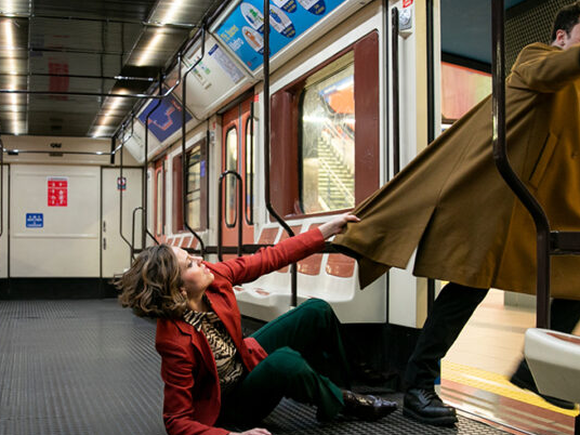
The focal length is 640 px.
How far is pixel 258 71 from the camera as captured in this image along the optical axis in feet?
17.7

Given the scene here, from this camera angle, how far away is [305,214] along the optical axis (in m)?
4.90

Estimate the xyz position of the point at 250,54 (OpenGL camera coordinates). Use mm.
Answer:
(-331, 1331, -5240)

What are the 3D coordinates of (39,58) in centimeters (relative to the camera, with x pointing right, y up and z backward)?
(-266, 169, -657)

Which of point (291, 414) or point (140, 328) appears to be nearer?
point (291, 414)

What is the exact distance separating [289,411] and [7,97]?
7300 mm

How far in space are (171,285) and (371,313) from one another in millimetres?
1590

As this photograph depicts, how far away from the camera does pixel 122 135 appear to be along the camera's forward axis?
9.94 metres

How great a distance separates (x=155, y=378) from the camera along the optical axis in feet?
11.0

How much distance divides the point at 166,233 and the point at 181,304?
8.20 m

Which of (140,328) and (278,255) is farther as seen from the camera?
(140,328)

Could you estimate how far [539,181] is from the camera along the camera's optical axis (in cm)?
227

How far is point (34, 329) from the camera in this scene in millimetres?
5611

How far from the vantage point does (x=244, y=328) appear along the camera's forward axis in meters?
4.41

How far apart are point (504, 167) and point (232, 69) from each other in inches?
173

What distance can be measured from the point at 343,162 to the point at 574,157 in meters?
2.59

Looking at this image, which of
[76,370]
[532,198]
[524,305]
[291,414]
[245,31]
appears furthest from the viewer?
[524,305]

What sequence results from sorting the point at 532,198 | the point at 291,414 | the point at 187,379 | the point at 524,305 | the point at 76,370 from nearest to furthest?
the point at 532,198 < the point at 187,379 < the point at 291,414 < the point at 76,370 < the point at 524,305

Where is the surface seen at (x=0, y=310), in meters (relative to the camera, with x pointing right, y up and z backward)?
(-3.70, -1.18, -7.80)

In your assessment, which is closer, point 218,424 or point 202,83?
point 218,424

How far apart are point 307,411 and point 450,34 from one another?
4.96 m

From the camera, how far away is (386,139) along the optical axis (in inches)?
139

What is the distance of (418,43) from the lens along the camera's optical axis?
134 inches
